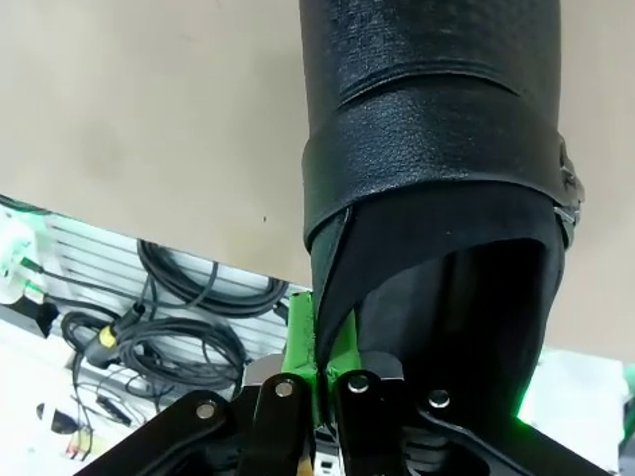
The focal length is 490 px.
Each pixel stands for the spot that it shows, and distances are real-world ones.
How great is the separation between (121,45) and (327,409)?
0.671 ft

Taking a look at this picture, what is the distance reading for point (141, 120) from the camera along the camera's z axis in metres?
0.253

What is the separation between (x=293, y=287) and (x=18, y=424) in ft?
3.200

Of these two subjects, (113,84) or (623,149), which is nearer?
(623,149)

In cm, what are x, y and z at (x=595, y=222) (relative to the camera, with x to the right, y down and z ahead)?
(14.6, -0.7, 22.9)

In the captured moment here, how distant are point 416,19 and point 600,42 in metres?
0.120

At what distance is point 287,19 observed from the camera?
0.645 ft

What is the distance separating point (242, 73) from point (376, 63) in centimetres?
13.3

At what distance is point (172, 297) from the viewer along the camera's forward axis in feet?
2.020

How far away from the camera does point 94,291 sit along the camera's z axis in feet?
2.215

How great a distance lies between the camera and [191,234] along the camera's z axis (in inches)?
12.20

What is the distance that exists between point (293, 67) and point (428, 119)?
5.21 inches

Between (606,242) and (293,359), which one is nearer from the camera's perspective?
(293,359)

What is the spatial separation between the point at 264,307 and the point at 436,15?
1.612ft

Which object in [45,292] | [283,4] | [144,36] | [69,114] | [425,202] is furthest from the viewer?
[45,292]

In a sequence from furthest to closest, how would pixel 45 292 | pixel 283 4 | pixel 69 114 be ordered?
1. pixel 45 292
2. pixel 69 114
3. pixel 283 4

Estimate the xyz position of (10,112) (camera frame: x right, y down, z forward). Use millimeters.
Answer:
(-205, -82, 273)

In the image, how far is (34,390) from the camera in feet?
2.998

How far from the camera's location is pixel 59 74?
24.3 centimetres

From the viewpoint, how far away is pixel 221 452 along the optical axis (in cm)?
9.5

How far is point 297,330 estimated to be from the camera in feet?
0.418

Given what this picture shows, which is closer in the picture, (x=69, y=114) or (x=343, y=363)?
(x=343, y=363)

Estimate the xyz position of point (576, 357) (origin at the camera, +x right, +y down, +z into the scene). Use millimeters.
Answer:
(294, 138, 491)
